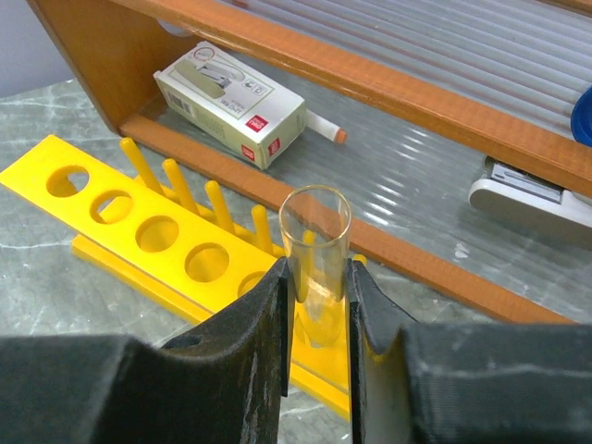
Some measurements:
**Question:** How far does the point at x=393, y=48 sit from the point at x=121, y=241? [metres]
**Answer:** About 0.169m

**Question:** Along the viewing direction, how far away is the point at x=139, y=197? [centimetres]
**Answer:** About 22.7cm

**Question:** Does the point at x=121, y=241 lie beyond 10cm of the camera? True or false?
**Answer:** True

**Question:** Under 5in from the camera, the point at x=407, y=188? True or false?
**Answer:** False

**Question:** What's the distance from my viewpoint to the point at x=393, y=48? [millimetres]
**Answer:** About 197mm

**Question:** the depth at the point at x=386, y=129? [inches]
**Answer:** About 14.1in

